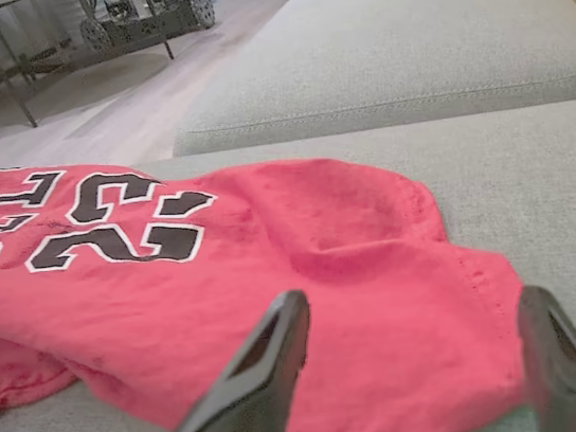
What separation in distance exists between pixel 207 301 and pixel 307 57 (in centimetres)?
51.0

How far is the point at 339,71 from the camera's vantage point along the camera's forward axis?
62.8cm

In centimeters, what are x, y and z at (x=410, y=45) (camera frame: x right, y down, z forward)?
(14.6, -20.5, 62.0)

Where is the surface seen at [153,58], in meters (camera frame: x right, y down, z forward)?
(-0.610, -0.731, 2.653)

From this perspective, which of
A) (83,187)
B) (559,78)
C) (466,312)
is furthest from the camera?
(559,78)

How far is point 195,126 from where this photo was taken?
0.672 metres

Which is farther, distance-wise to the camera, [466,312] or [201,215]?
[201,215]

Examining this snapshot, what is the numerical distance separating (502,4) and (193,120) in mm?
428

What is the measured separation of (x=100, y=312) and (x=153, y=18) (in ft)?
9.188

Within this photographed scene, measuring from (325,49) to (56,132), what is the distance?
1.615 metres

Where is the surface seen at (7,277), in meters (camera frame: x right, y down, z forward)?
(-0.121, 0.028, 0.263)

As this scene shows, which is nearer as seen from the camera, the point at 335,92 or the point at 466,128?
the point at 466,128

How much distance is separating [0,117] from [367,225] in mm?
2541

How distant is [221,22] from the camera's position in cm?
297.5

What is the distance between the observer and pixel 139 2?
2.855m

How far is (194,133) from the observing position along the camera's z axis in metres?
0.670

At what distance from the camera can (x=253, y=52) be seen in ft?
2.598

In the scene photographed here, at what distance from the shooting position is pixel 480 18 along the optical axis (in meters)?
0.635

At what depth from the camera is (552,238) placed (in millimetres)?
233

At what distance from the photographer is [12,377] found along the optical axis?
268 millimetres

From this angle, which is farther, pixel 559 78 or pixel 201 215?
pixel 559 78

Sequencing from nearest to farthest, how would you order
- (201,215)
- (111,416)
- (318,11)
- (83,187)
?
1. (111,416)
2. (201,215)
3. (83,187)
4. (318,11)

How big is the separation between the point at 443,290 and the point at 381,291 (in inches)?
1.08
